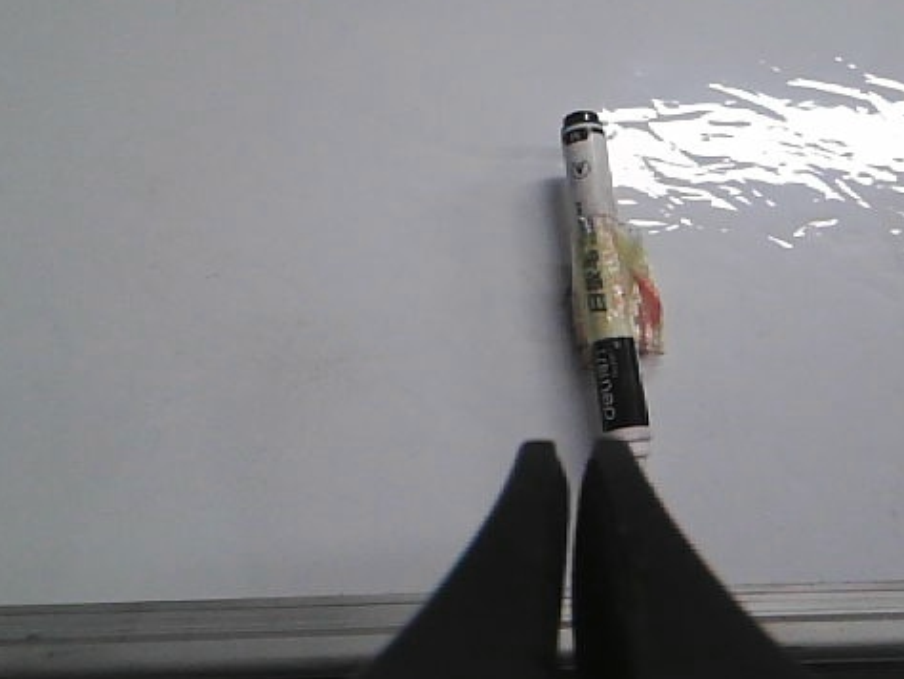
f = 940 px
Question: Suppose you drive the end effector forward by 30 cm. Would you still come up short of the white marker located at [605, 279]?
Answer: no

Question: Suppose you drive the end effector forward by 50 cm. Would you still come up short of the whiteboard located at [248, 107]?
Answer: no

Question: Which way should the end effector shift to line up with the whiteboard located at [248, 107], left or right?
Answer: Left, no doubt.

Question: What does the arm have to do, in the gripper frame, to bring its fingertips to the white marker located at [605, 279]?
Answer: Move 13 mm right, 45 mm down and 178 mm forward.

